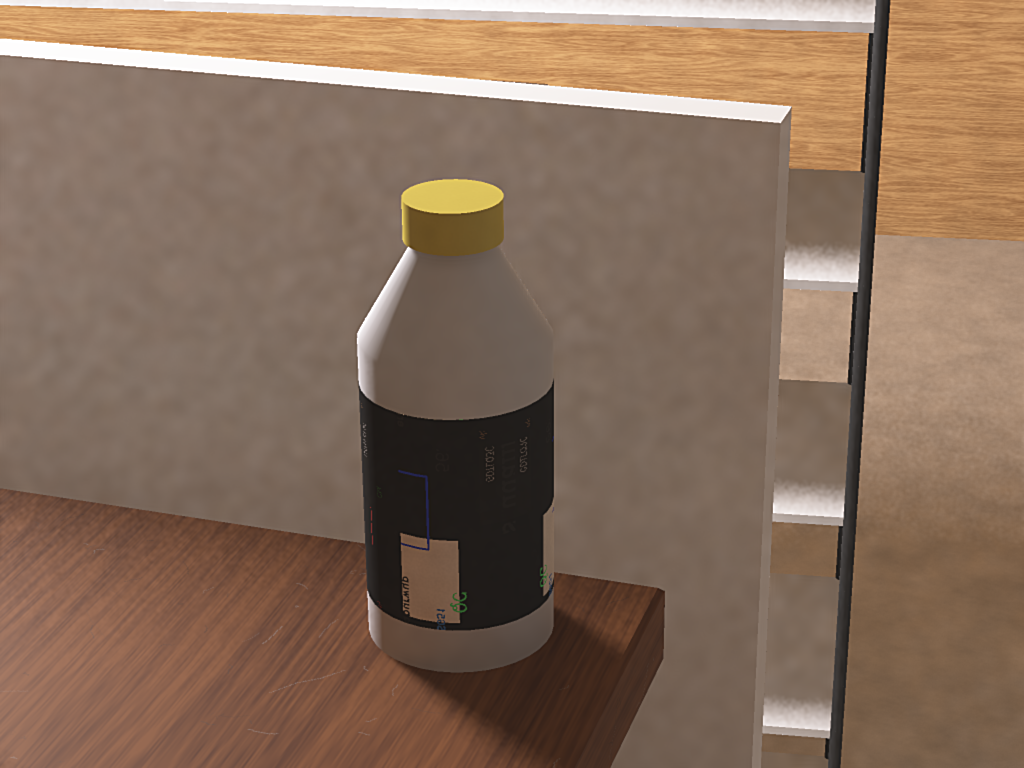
[request] Give me the depth of the point at 387,398.
[reply] about 641 mm
[request] in the picture how much farther away the point at 538,166 is than the bottle @ 457,442
[reply] about 160 mm
[request] what depth is the point at 913,595 at
[reply] about 2297 mm
[request] At what distance from the camera does the point at 361,657 appear?
[reply] about 680 mm
[request] What's the as-the-crow-flies distance from the point at 538,166 to the bottle @ 457,442?
[reply] about 189 mm
